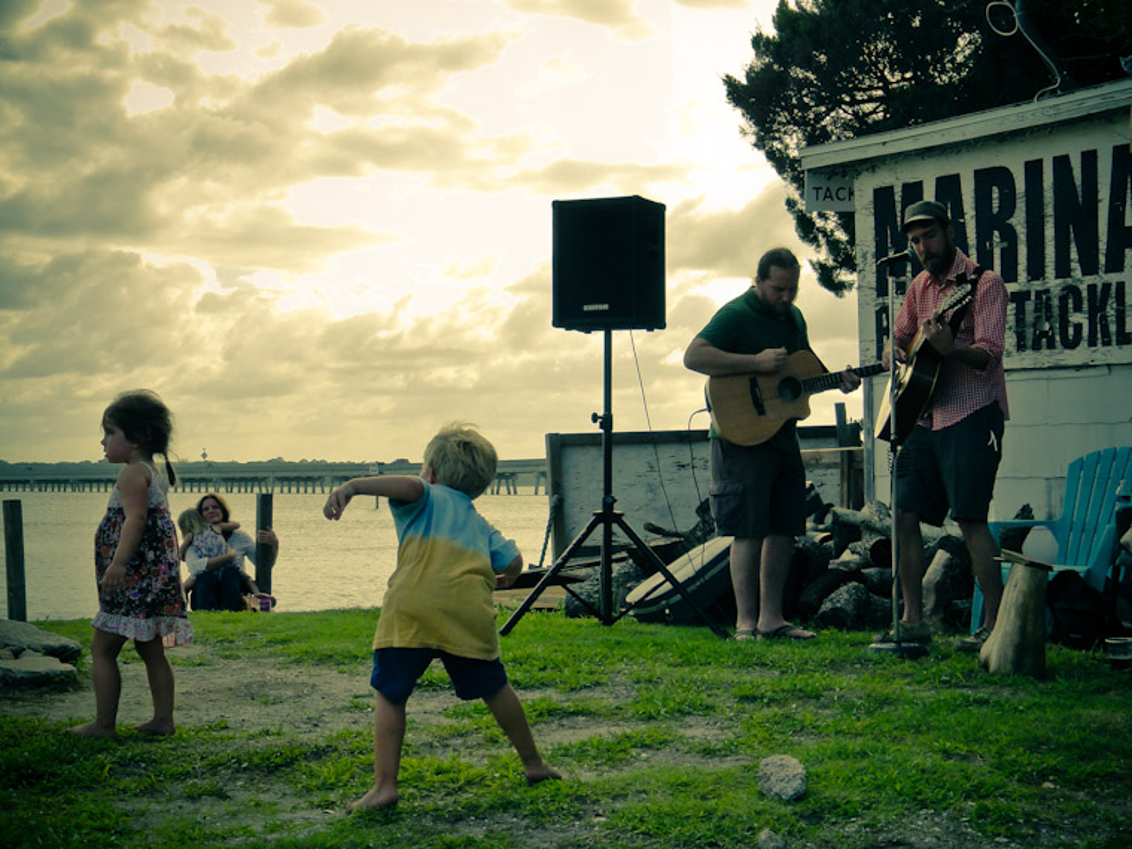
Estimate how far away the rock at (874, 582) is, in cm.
774.6
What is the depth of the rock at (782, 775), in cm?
371.1
